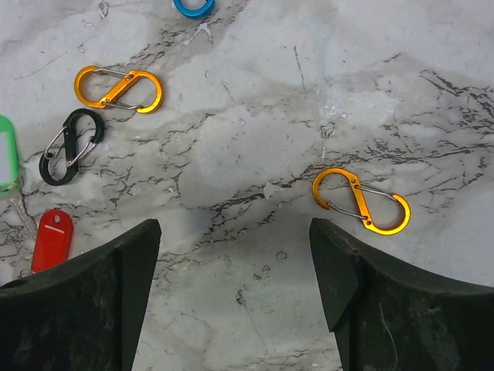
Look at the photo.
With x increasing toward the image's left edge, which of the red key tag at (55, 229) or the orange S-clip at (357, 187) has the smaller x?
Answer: the orange S-clip
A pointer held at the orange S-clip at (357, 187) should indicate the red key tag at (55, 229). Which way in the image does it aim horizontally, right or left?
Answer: left
